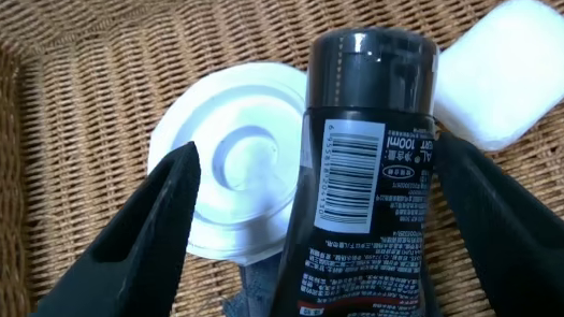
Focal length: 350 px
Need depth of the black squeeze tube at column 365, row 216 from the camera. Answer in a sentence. Relative to the camera, the black squeeze tube at column 365, row 216 sits at a depth of 11.0 cm.
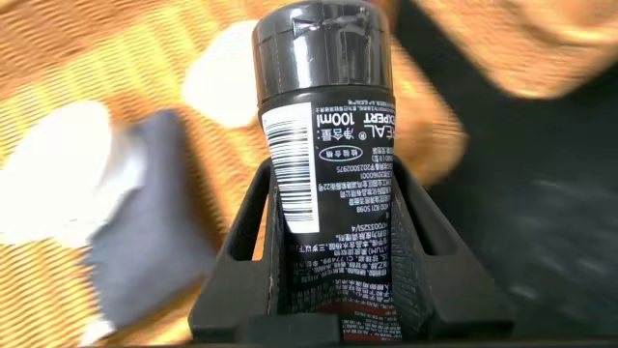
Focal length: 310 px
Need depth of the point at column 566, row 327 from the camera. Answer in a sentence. Relative to the camera, the point at column 566, row 327 sits at a depth of 19.6 cm.
